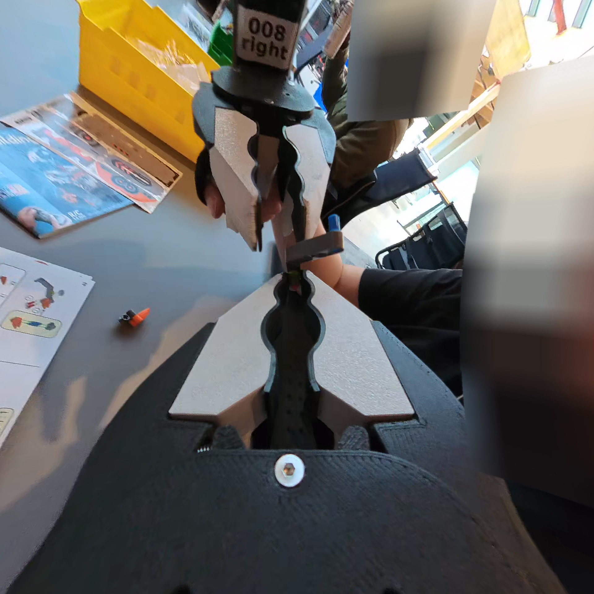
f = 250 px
1. depth from camera for pixel (81, 47)
Reply in plain English.
I'd say 34.0 cm.
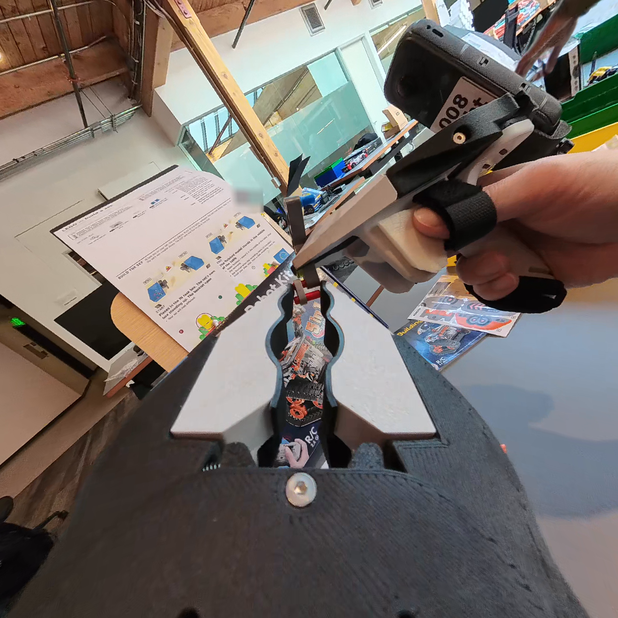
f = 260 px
2. depth from camera for pixel (404, 241)
Reply in plain English.
I'd say 13.5 cm.
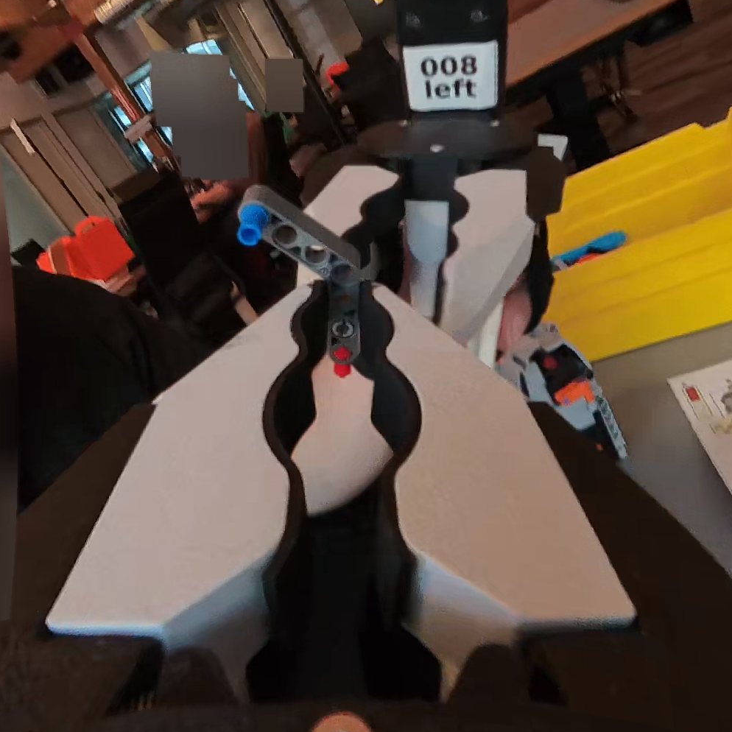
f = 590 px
3. depth from camera for pixel (48, 440)
Reply in plain English.
I'd say 37.5 cm.
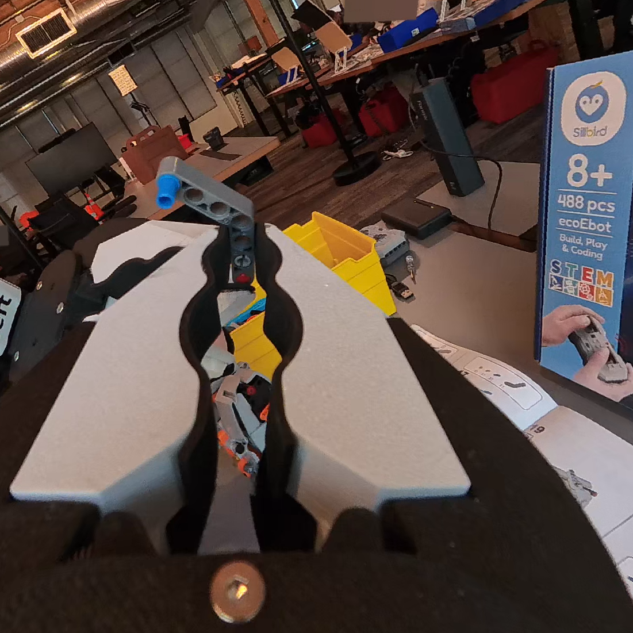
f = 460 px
4. depth from camera for pixel (593, 476)
Reply in plain English.
I'd say 34.0 cm.
